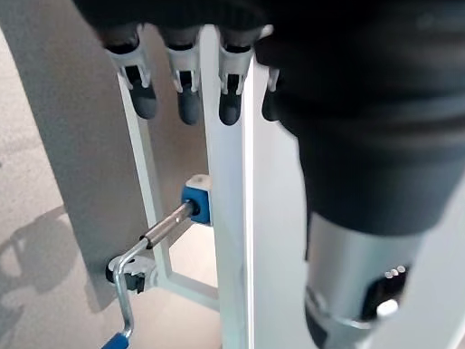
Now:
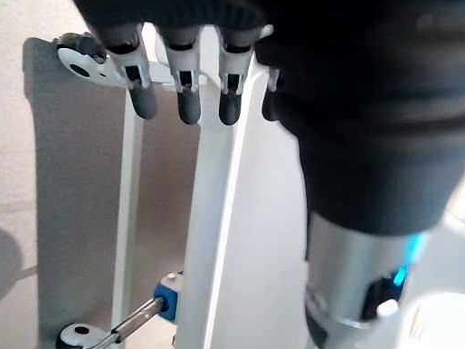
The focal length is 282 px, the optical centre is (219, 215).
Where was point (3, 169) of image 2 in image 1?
out of view
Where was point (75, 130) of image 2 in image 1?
[56, 43]
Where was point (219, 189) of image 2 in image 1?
hidden
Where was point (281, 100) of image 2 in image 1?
on the gripper
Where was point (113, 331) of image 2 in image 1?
[142, 236]
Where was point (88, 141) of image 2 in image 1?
[74, 57]
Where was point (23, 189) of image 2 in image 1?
[22, 123]
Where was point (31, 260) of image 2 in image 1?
[56, 199]
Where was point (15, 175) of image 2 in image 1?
[8, 107]
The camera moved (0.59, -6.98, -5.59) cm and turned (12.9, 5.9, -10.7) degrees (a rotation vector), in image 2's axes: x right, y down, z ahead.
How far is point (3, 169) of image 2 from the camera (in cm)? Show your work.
In image 1: out of view, so can't triangulate
Depth by eye ≈ 53.1 cm
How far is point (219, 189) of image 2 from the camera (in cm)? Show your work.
In image 1: hidden, so can't triangulate
Depth by eye ≈ 31.3 cm
